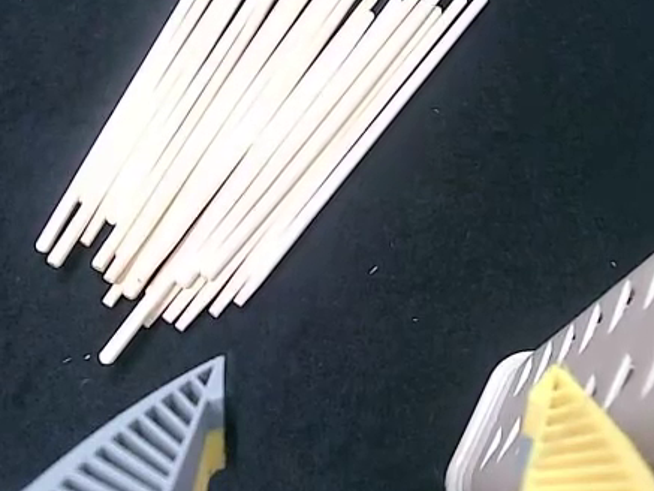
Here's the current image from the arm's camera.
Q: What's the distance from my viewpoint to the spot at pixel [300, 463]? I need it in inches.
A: 9.6 in
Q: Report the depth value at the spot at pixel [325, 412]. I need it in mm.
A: 252 mm
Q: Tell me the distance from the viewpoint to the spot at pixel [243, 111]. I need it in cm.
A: 29.0 cm
